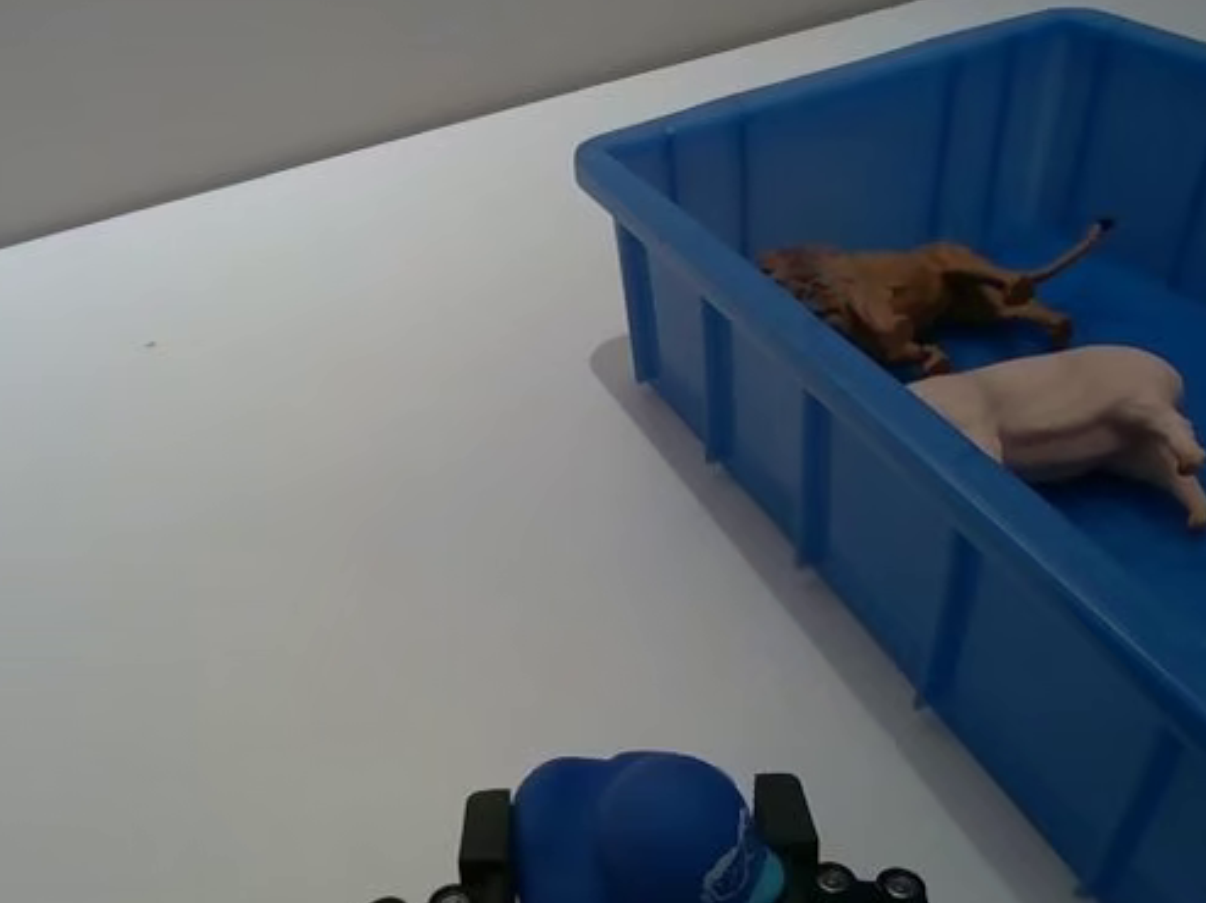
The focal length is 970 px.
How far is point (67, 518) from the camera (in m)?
0.274
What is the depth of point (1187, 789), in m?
0.136
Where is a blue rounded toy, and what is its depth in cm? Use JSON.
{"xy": [638, 879], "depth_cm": 12.9}
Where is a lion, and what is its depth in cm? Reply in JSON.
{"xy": [897, 291], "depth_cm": 27.1}
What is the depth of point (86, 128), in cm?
41.4
